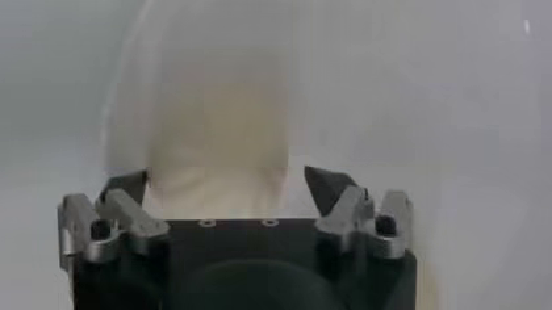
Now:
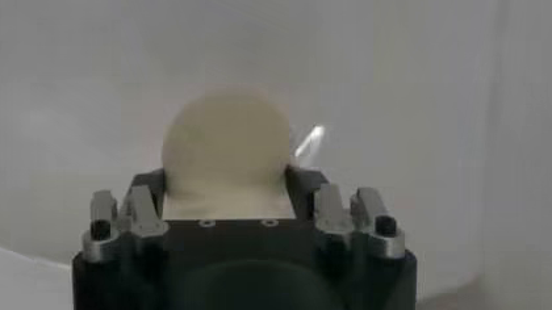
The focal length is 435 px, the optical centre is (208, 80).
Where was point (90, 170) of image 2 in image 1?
hidden
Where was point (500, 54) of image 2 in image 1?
out of view
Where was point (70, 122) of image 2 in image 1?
hidden
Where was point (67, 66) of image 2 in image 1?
[290, 179]
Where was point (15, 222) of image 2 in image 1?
out of view
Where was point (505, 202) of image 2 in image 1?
out of view
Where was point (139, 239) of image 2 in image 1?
on the gripper
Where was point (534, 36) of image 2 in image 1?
out of view
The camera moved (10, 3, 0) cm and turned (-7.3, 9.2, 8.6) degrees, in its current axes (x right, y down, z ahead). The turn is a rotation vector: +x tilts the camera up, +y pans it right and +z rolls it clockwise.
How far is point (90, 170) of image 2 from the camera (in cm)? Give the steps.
In image 1: hidden, so can't triangulate
Depth by eye ~ 28.2 cm
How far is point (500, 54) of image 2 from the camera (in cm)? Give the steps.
In image 1: out of view, so can't triangulate
Depth by eye ~ 39.5 cm
